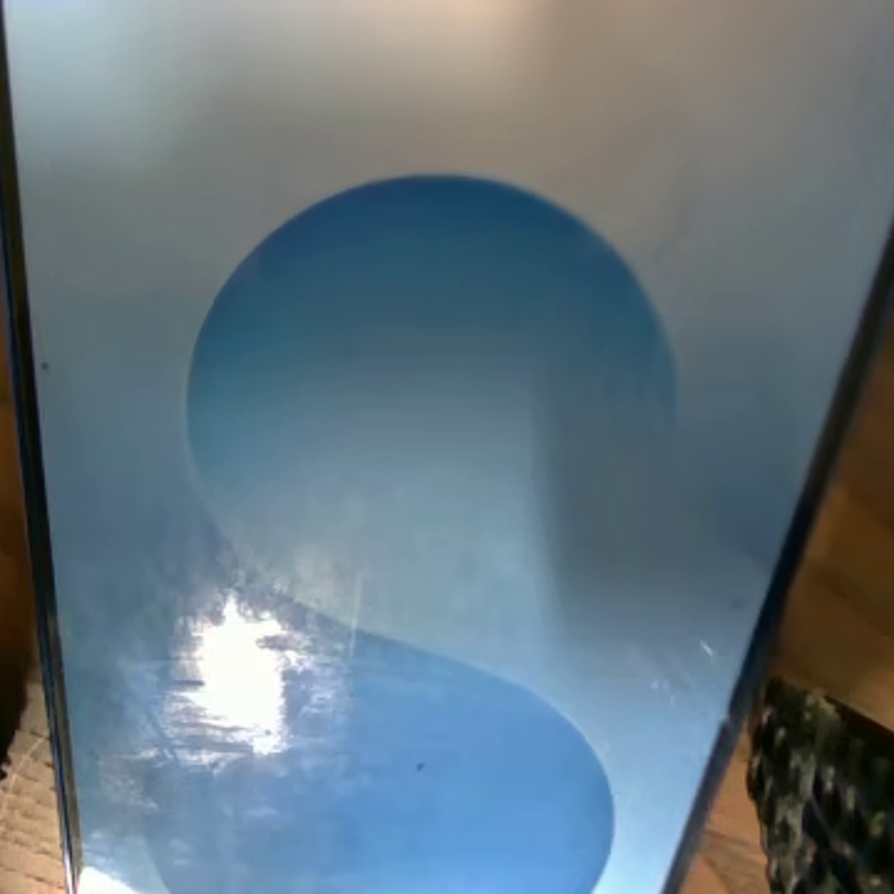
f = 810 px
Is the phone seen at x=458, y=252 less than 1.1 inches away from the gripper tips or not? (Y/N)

N.

